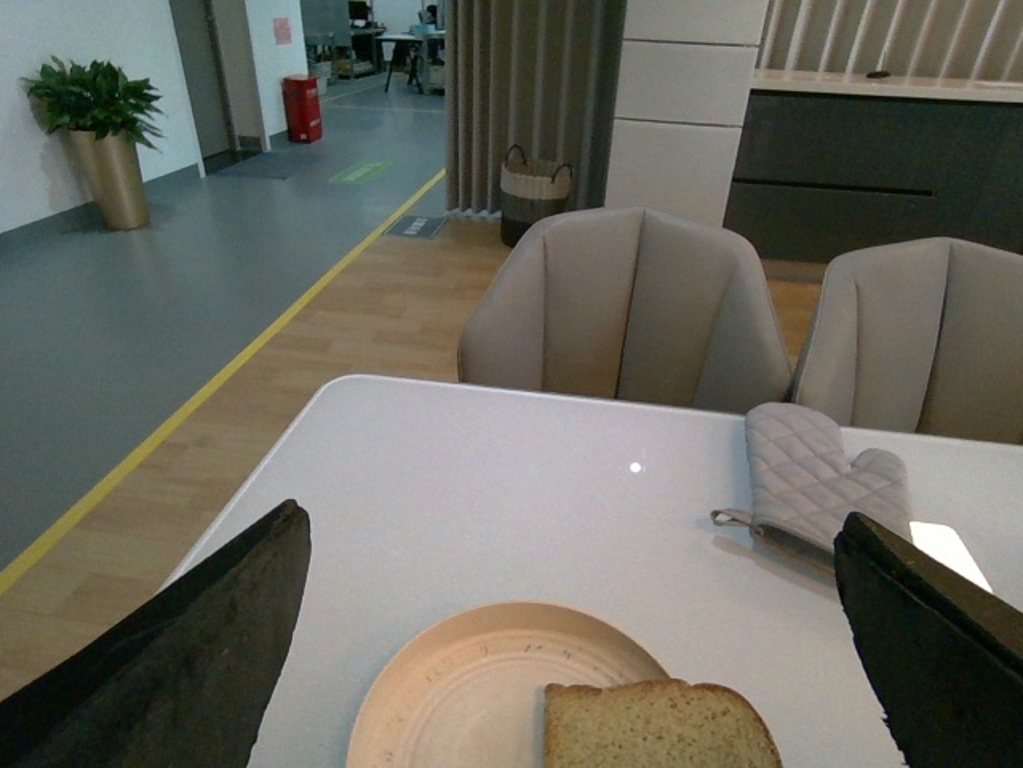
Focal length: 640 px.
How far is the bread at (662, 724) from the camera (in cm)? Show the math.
Physical size: about 13.4 cm
Endpoints: (545, 724), (764, 724)
Size in pixels = 764 - 545 = 219 px
Distance from the camera = focal length * physical size / size in pixels = 640 * 13.4 / 219 = 39.2 cm
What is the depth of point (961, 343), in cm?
89.1
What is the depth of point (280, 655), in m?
0.091
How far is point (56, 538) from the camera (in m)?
1.554
